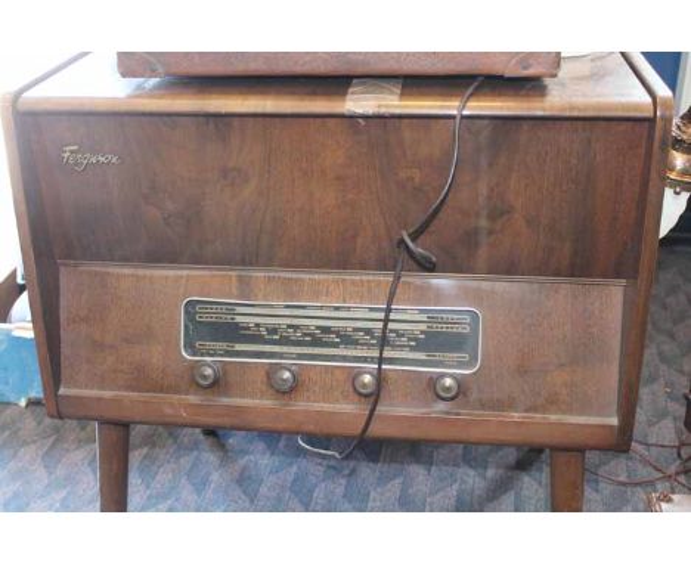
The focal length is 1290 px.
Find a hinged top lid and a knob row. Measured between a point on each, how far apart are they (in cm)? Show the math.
Hinged top lid: at (346, 93), depth: about 160.2 cm
Knob row: at (290, 380), depth: about 171.3 cm
Offset across the image: about 37.0 cm
Depth offset = 171.3 - 160.2 = 11.1 cm
Distance = sqrt(offset across the image^2 + depth offset^2) = sqrt(37.0^2 + 11.1^2) = 38.6 cm
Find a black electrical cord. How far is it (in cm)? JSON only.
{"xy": [396, 278], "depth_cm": 165.7}
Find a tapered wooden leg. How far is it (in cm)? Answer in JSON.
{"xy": [112, 465], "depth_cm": 186.3}
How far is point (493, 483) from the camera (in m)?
2.223
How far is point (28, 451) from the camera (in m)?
2.314
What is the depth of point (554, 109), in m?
1.541
